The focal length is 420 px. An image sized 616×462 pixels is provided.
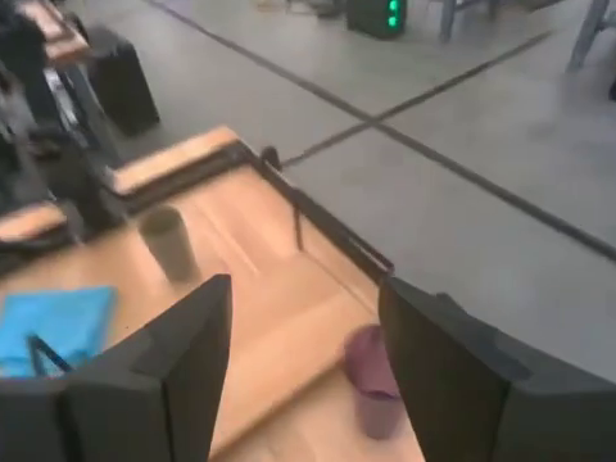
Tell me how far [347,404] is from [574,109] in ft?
8.401

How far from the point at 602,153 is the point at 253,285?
7.267 ft

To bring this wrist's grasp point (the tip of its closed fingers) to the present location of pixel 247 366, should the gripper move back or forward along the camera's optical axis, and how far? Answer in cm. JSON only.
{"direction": "forward", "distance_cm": 47.1}

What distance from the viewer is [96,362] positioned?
0.192 ft

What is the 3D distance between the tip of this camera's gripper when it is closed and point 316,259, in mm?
601

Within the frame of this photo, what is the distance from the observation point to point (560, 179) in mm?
2093

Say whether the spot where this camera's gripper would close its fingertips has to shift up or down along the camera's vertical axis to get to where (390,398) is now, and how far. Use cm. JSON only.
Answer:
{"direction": "down", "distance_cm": 15.9}

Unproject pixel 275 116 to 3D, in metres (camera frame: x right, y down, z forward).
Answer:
(-0.218, -0.746, 2.706)

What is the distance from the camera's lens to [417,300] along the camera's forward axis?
91 mm

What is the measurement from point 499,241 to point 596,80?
5.159 feet

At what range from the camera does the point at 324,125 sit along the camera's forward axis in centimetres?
258.9

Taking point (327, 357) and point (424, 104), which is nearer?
point (327, 357)

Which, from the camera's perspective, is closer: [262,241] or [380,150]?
[262,241]

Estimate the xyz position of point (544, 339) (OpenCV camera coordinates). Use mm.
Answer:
(822, 379, 1525)

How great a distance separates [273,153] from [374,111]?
72.84 inches

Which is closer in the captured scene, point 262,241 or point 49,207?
point 262,241

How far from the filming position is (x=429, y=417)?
0.276ft

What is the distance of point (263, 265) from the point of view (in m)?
0.764

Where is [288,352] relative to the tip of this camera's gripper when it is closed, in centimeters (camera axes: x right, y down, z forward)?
(-3.0, 15.4, 48.4)

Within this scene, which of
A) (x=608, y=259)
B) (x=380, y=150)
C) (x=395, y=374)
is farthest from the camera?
(x=380, y=150)

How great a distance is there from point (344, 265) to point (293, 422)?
0.949 feet

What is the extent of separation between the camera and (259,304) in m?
0.654

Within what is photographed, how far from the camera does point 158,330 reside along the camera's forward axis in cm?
7.1

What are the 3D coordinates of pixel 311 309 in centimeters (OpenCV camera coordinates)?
(0.3, 12.0, 64.0)

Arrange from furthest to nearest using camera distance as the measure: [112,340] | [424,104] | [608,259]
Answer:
[424,104], [608,259], [112,340]

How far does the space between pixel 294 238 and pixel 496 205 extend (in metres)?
1.489

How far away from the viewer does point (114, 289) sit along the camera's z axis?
2.419ft
